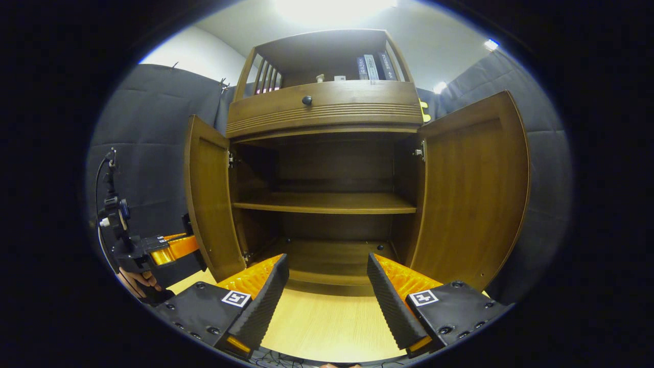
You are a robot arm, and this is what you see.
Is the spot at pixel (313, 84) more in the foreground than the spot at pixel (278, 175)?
yes
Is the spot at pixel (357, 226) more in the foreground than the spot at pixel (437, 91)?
yes
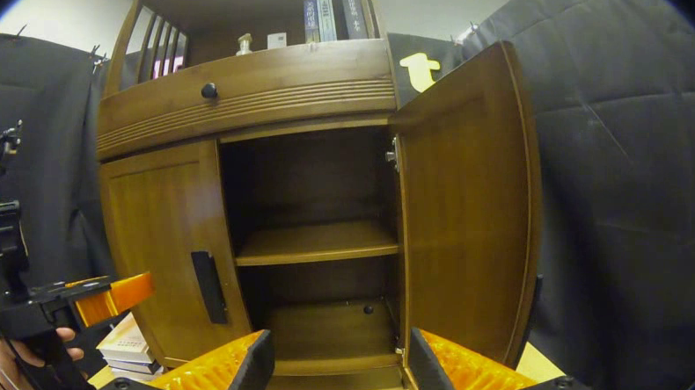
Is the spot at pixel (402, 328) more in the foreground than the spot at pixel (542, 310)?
yes
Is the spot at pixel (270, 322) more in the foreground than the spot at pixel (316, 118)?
no
